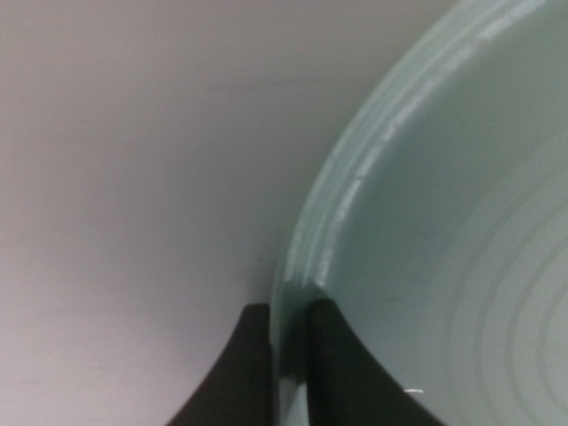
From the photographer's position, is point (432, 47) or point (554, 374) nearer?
point (432, 47)

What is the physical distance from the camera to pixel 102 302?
11.0 centimetres

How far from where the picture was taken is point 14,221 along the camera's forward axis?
10.3cm

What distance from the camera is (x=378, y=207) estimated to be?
0.114 meters

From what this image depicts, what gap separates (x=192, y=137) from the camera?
98 millimetres

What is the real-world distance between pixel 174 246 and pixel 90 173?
0.069 ft

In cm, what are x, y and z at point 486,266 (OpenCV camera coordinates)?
(4.6, 1.2, 12.1)

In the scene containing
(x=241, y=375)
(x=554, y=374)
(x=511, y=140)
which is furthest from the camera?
(x=554, y=374)

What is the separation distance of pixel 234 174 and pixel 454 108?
1.81 inches

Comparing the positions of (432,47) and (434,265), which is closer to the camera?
(432,47)

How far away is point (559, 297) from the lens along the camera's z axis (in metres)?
0.125

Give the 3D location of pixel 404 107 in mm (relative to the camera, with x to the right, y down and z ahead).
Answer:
(23, -20, 102)

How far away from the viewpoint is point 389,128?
0.104 meters

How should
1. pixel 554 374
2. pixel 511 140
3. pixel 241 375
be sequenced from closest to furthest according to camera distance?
pixel 241 375 → pixel 511 140 → pixel 554 374

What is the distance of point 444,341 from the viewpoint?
12.7 cm

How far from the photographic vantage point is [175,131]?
9.7 cm

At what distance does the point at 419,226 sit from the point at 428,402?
0.156 feet

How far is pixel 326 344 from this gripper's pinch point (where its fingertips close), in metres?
0.024

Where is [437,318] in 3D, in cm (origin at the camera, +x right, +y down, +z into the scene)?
(3.6, 2.5, 12.5)

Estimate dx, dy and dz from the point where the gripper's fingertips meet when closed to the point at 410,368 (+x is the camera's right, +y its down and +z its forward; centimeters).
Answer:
(2.7, 0.8, 1.1)

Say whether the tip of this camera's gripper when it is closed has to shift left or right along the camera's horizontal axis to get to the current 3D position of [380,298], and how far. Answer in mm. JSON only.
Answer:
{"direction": "right", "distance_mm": 18}

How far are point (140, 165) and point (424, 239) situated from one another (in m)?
0.062

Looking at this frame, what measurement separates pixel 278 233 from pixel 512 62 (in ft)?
0.186

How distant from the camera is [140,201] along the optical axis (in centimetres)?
10.2

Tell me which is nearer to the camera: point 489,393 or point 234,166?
point 234,166
